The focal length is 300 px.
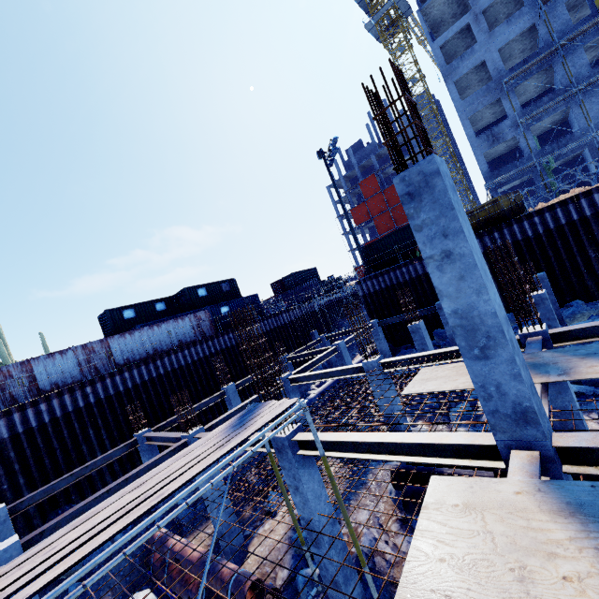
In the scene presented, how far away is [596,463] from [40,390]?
75.3 ft

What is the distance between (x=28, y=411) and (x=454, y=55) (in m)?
49.3

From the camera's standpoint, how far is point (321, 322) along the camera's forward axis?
130 ft

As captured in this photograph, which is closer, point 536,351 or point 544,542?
point 544,542

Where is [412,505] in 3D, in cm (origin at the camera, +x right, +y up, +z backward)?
(290, -531, -770)

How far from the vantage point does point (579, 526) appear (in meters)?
2.80

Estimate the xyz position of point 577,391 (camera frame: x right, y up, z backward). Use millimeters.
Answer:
(10314, -3415, -11094)

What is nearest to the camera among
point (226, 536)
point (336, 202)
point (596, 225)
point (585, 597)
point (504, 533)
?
point (585, 597)

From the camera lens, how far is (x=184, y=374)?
20656mm

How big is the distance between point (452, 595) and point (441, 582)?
145 mm

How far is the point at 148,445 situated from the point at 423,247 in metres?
14.9

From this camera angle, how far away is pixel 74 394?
1616 centimetres

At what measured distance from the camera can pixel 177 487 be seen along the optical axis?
144 inches

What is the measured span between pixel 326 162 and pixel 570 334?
860 inches

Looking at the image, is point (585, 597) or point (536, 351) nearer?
point (585, 597)

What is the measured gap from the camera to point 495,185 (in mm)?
30422

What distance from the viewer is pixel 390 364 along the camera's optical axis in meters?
10.6

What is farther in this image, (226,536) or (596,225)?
(596,225)

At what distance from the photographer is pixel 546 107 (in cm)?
2608

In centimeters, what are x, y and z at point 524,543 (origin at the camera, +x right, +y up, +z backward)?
(213, -231, -284)

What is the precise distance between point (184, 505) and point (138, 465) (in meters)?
17.3

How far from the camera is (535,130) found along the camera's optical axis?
3131 centimetres

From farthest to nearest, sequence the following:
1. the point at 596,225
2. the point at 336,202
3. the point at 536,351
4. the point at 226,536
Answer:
the point at 336,202 → the point at 596,225 → the point at 226,536 → the point at 536,351
